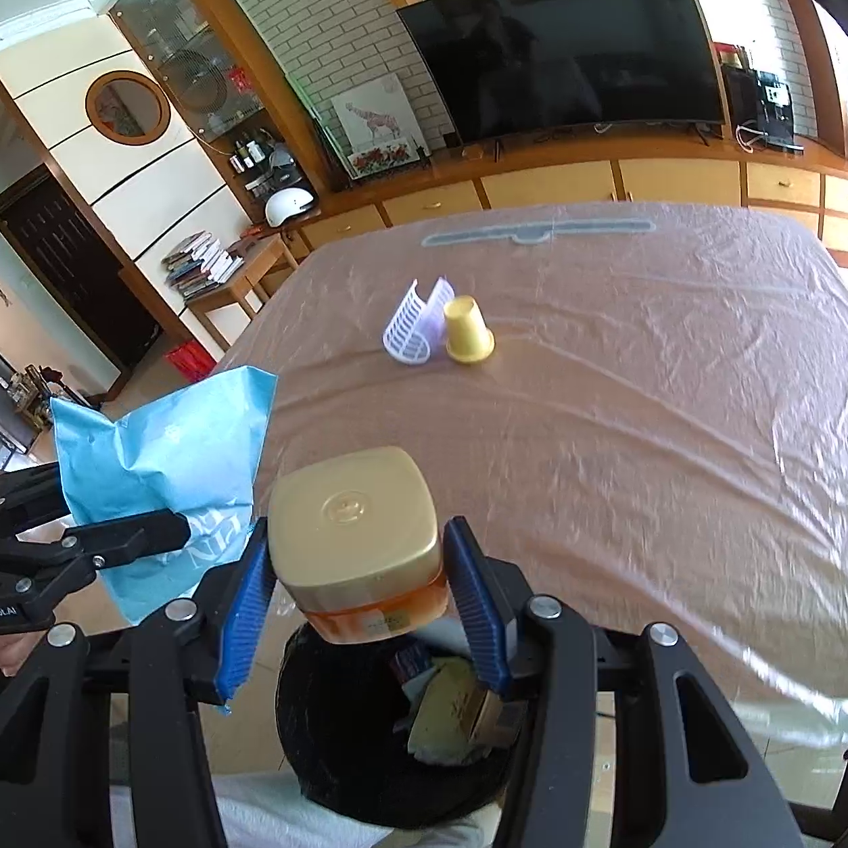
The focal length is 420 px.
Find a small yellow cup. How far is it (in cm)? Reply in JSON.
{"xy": [472, 342], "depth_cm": 28.5}
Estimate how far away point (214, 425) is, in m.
0.16
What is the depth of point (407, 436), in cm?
28.3
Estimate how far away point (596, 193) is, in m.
1.23
